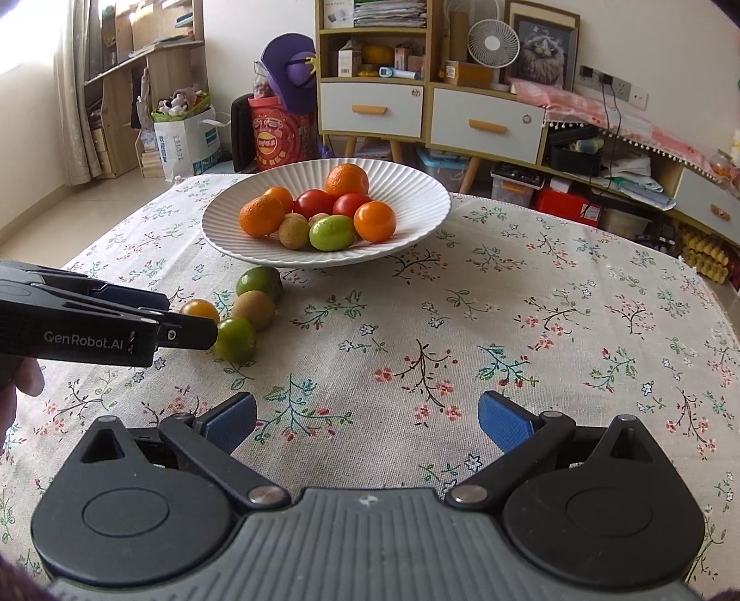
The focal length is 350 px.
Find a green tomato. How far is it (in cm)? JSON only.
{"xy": [332, 232], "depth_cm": 23.9}
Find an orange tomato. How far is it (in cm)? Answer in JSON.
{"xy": [373, 217], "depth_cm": 23.1}
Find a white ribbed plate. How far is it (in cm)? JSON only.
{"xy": [420, 201], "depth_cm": 28.3}
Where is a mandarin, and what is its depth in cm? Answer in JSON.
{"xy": [260, 217], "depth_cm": 24.0}
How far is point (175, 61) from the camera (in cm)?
115.2
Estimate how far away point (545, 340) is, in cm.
20.8
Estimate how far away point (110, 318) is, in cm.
9.8
